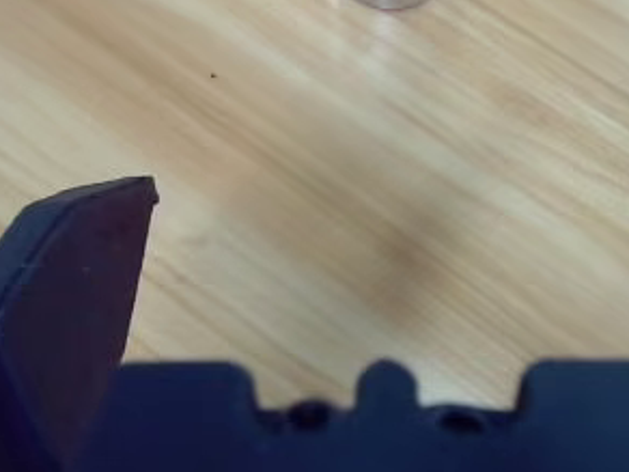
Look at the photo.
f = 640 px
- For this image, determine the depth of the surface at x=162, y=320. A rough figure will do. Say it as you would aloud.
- thirty-three centimetres
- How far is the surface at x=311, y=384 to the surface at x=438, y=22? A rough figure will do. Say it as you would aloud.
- twenty-one centimetres
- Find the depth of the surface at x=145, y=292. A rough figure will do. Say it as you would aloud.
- thirty-three centimetres
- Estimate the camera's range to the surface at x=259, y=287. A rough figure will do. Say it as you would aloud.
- thirty-three centimetres
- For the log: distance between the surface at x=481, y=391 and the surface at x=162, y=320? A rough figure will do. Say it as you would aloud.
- sixteen centimetres
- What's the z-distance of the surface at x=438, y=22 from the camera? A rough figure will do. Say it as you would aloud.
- thirty-six centimetres
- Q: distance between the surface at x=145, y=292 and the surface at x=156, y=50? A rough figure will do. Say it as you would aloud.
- thirteen centimetres
